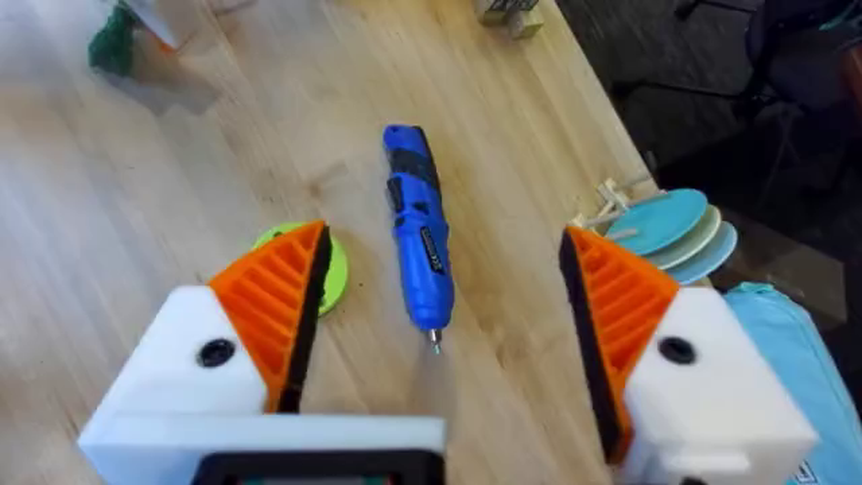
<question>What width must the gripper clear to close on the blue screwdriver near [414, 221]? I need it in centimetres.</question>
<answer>5.2 cm</answer>
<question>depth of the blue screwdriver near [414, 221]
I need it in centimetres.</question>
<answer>46.7 cm</answer>
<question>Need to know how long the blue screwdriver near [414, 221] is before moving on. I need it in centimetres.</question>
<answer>20.5 cm</answer>
